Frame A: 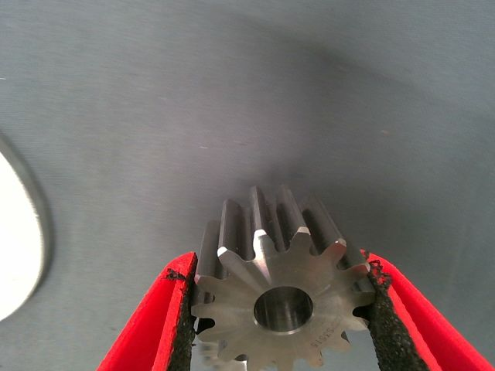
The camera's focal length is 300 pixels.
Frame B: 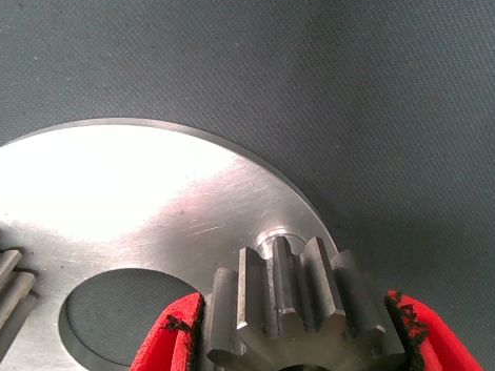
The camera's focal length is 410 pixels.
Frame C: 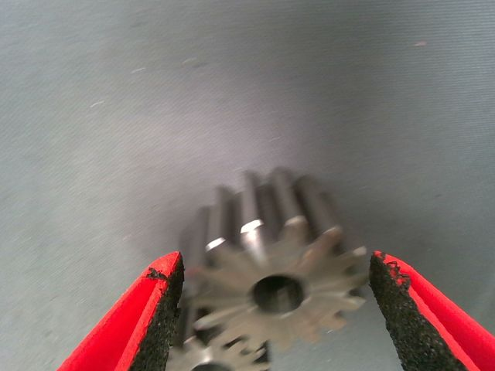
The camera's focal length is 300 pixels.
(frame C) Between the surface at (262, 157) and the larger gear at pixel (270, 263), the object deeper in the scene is the surface at (262, 157).
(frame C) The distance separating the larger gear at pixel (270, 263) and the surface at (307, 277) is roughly 0.01 m.
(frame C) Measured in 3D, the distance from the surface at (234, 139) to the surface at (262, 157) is 0.01 m.
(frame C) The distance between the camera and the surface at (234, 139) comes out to 0.09 m.
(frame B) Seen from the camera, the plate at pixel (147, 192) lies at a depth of 0.11 m.
